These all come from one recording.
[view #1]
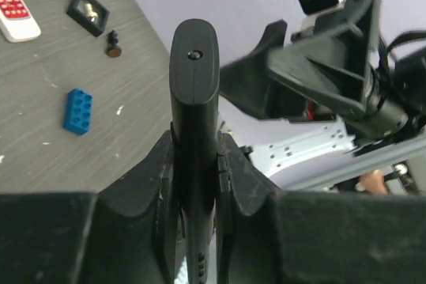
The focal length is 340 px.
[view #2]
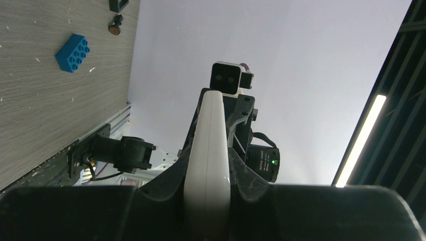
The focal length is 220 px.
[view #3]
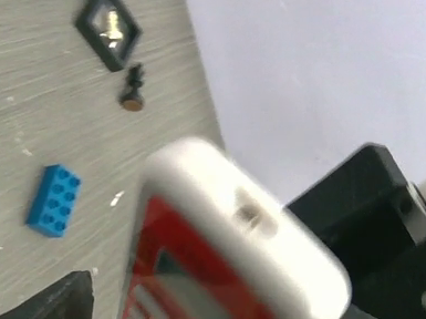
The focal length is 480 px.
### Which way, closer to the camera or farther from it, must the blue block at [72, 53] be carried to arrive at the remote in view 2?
Closer.

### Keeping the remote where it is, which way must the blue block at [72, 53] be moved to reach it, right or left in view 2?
Right.

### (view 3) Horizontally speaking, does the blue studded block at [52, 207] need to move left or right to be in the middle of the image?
Right.

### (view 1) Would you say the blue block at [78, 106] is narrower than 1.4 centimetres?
Nope.

